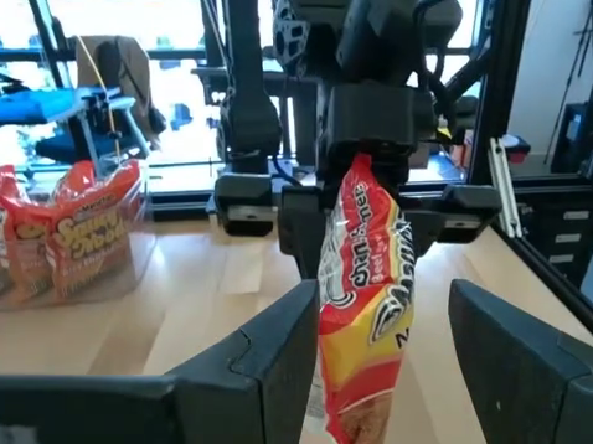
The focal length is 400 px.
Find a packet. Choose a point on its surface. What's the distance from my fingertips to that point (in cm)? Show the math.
Where the fingertips would meet: at (383, 294), depth: about 11.0 cm
Packet: at (87, 239), depth: about 41.2 cm
Ahead = object depth - fingertip depth = 41.2 - 11.0 = 30.2 cm
Right of the fingertips: about -27.7 cm
Down from the fingertips: about -0.3 cm
Distance = sqrt(ahead^2 + right^2 + down^2) = sqrt(30.2^2 + (-27.7)^2 + (-0.3)^2) = 41.0 cm
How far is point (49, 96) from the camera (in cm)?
164.1
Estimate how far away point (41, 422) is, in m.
0.036
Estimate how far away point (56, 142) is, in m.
2.141
